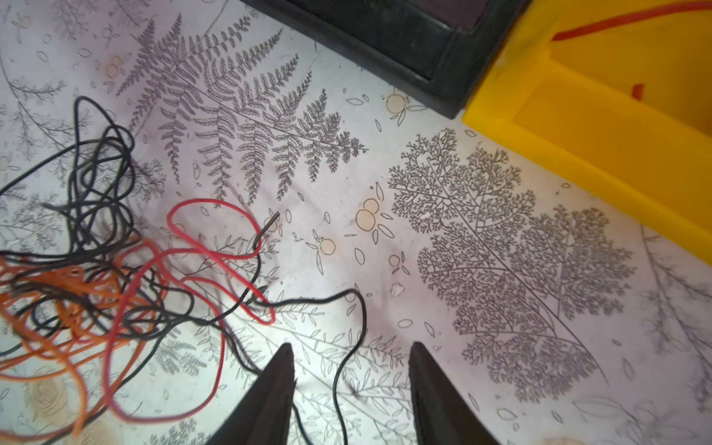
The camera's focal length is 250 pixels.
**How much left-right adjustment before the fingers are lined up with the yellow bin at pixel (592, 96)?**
0.077 m to the right.

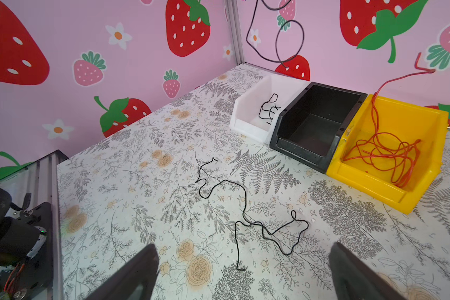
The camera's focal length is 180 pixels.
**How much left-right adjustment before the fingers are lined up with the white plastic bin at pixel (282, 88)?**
0.110 m to the right.

